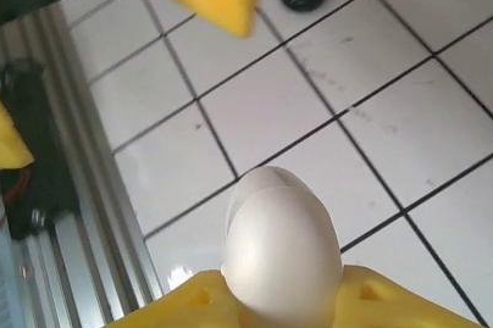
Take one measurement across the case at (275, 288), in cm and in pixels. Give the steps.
Real size ≈ 1.8 cm
Endpoints: (230, 288), (337, 288)
Size in pixels = 337 − 230 = 107 px
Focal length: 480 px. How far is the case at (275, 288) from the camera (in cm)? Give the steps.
Depth = focal length × real size / size in pixels = 480 × 1.8 / 107 = 8.1 cm
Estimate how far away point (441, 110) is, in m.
0.391
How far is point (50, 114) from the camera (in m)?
0.515
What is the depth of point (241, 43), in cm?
48.5
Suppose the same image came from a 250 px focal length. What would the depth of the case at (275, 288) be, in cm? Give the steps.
Depth = focal length × real size / size in pixels = 250 × 1.8 / 107 = 4.2 cm
